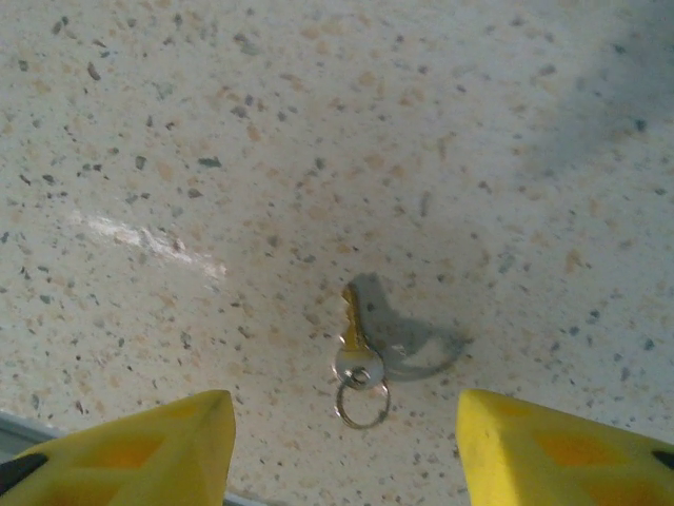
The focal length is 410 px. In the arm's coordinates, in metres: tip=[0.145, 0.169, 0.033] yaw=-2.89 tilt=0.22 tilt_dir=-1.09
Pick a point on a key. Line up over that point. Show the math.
Key: at (356, 343)
Going straight down, the gripper lands at: (348, 360)
Gap right in the image ≈ 0.002 m
Gap up in the image ≈ 0.006 m
Image right, in the arm's axes = (cos(yaw), sin(yaw)) = (cos(-2.89), sin(-2.89)) = (-0.969, -0.249)
Image up, in the arm's axes = (-sin(yaw), cos(yaw)) = (0.249, -0.969)
Move = gap right · image right + gap up · image up = 0.002 · (-0.969, -0.249) + 0.006 · (0.249, -0.969) = (0.000, -0.006) m
New position = tip + move = (0.145, 0.169) + (0.000, -0.006) = (0.145, 0.163) m
Distance to move = √(0.000² + (-0.006)²) = 0.006 m
Lined up before the move (within 0.02 m)? 0.006 < 0.02, so yes
